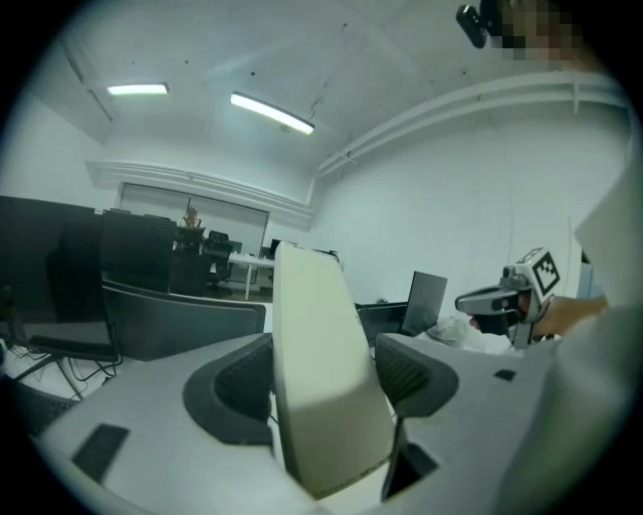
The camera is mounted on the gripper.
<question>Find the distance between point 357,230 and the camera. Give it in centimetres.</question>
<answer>approx. 227.3 centimetres</answer>
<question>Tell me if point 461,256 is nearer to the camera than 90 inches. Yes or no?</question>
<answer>yes</answer>
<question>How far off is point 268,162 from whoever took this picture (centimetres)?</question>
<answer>approx. 293.2 centimetres</answer>
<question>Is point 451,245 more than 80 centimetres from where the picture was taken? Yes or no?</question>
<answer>yes</answer>
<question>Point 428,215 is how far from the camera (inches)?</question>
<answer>approx. 54.2 inches</answer>
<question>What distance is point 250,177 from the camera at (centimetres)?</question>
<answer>approx. 284.3 centimetres</answer>
